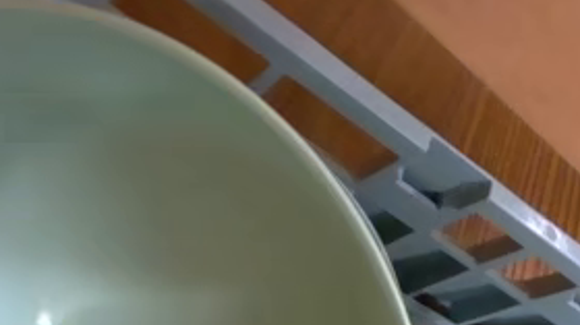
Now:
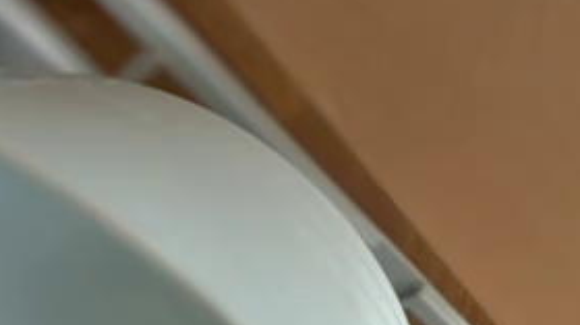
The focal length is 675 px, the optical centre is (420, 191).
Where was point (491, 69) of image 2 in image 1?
out of view
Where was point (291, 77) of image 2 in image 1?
out of view
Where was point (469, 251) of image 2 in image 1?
[551, 109]
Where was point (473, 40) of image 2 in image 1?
out of view
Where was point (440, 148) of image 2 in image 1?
out of view
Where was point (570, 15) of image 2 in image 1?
out of view
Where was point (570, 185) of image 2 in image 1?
out of view
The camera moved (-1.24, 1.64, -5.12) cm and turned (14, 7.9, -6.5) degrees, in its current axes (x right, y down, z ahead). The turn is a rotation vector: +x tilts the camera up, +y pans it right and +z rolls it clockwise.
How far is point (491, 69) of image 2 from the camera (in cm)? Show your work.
Match in image 1: out of view, so can't triangulate
Depth: about 38.6 cm
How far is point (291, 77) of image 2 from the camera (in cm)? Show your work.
Match in image 1: out of view, so can't triangulate
Depth: about 42.9 cm
